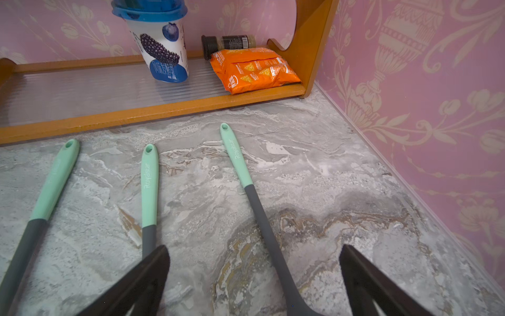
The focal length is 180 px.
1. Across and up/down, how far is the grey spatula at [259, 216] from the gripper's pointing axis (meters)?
right by 0.006 / down by 0.051
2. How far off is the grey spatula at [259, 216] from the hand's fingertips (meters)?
0.094
